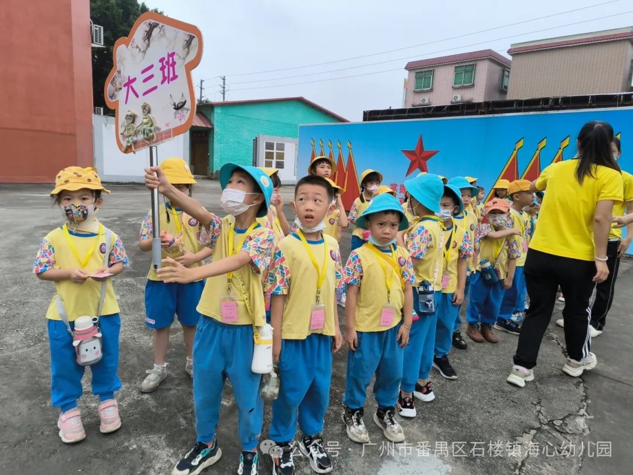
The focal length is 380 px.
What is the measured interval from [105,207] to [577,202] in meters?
12.2

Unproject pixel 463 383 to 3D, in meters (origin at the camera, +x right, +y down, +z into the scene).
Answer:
(1.28, 1.27, 3.28)

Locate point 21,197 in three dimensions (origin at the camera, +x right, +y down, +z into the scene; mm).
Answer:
(-10258, -1398, 13172)

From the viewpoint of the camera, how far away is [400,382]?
2566 millimetres

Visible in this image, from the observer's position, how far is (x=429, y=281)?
2.86 m

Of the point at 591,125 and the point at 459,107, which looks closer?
the point at 591,125

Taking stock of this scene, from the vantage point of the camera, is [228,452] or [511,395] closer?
[228,452]

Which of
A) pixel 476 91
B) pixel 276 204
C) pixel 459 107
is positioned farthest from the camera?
pixel 476 91

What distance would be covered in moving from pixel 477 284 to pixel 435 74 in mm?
25806

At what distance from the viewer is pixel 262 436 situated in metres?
2.51

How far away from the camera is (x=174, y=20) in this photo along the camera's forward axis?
71.9 inches

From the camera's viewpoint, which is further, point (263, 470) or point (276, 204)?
point (276, 204)

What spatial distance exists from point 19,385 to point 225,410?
64.1 inches

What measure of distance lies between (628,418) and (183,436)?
3293mm

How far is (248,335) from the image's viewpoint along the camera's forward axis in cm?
204

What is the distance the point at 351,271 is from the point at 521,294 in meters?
3.23

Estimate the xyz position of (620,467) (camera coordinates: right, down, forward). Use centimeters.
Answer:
(193, 146, 240)

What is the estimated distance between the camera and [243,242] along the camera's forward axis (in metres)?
2.02

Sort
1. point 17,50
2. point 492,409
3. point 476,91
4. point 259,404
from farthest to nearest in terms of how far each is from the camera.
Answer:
point 476,91, point 17,50, point 492,409, point 259,404

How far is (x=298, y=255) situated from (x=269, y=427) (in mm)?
1293

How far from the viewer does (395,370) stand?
2.49 m

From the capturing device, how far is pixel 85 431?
7.95 feet

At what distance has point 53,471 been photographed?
6.93 ft
